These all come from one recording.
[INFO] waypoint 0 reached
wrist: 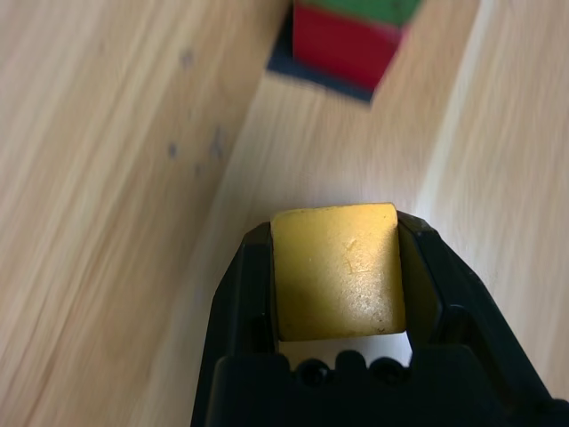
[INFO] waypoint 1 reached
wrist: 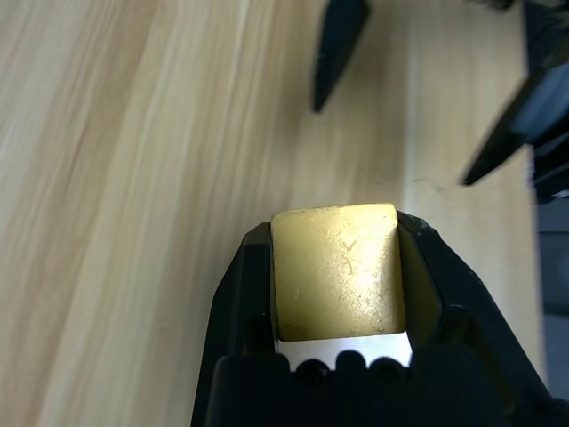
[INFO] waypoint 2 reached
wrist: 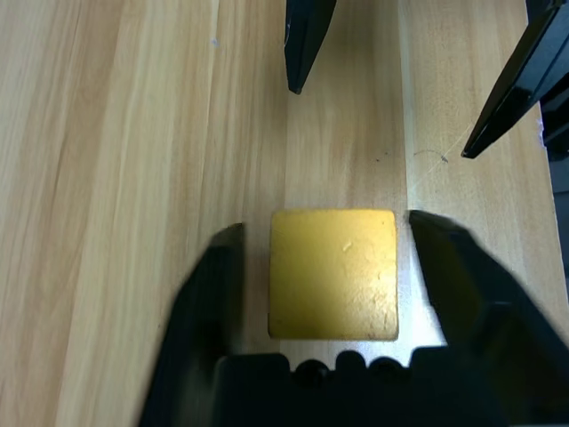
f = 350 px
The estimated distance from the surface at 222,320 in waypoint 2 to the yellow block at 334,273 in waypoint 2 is 3.9 centimetres.
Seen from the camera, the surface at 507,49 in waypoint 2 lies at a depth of 24.8 centimetres.
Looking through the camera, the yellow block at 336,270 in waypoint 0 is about 10.5 centimetres away.
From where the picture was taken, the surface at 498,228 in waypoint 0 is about 14.4 centimetres away.
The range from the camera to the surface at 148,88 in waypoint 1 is 28.0 centimetres.
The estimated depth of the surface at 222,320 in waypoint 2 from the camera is 8.1 centimetres.
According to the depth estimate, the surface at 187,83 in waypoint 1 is 28.1 centimetres from the camera.
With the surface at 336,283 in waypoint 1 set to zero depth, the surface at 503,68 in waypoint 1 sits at 17.2 centimetres.
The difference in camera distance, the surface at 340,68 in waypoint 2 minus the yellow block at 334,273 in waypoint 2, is 14.9 centimetres.
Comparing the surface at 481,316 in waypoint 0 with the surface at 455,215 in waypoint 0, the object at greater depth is the surface at 455,215 in waypoint 0.
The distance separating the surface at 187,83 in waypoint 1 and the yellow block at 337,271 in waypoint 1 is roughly 23.4 centimetres.
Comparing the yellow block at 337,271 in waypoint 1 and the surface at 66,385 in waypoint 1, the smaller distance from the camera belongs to the yellow block at 337,271 in waypoint 1.
